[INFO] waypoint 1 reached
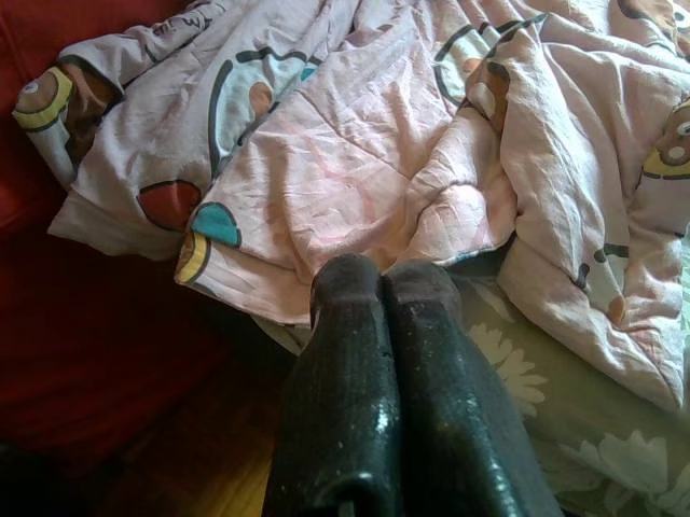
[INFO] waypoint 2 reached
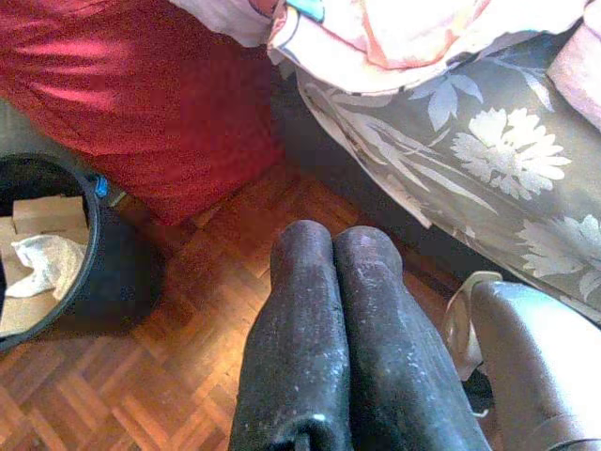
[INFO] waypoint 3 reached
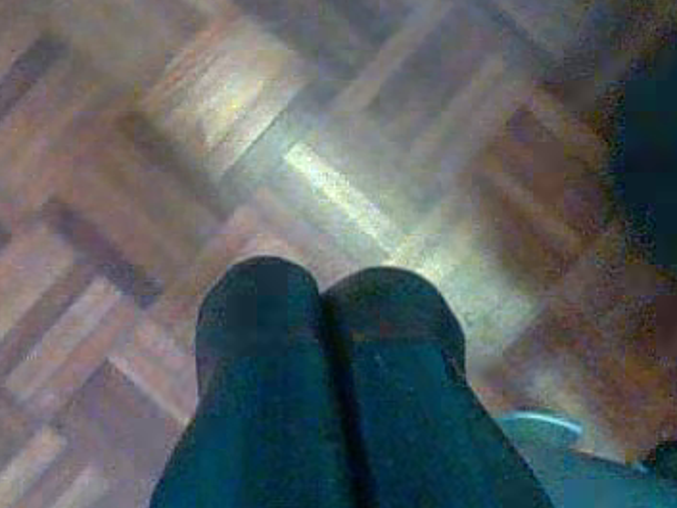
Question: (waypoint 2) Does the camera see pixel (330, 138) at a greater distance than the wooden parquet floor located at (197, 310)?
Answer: no

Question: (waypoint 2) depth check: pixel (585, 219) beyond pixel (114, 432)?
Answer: no

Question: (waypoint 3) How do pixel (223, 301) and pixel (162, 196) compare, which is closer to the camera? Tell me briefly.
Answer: It looks like pixel (223, 301) is nearer.

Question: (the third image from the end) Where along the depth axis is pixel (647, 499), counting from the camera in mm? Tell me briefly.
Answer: Roughly 366 millimeters from the viewpoint.

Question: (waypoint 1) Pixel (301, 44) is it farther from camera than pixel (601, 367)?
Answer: yes

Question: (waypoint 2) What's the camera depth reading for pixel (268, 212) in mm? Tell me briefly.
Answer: The camera is 839 millimeters from pixel (268, 212).

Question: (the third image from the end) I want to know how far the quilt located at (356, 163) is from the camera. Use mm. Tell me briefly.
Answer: It's about 439 millimeters away.

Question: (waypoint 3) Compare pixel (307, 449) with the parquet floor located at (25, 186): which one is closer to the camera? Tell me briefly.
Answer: It's pixel (307, 449).

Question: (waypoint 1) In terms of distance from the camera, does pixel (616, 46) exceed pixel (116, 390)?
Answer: no

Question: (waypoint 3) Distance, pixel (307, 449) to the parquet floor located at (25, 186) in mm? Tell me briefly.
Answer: Around 622 millimeters, point to point.

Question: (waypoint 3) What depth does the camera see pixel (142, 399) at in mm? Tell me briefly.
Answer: I'd estimate 623 millimeters.

